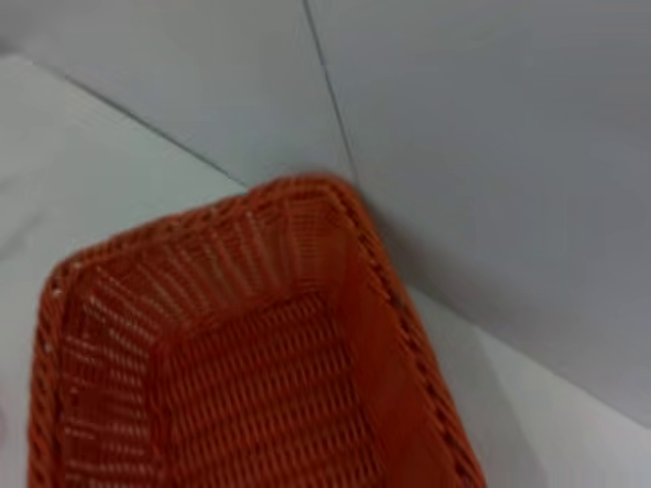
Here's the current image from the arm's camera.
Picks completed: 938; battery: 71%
### From where this photo was taken, how far away is the surface at <195, 198>? Use centimetres.
Roughly 55.9 centimeters from the viewpoint.

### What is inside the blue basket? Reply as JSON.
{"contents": null, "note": "The basket is reddish-orange, not blue, and the part in view looks empty."}

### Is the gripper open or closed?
The gripper can't be seen in this photo, so I can't tell.

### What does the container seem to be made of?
Woven wicker or a wicker-like material

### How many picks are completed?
938 picks

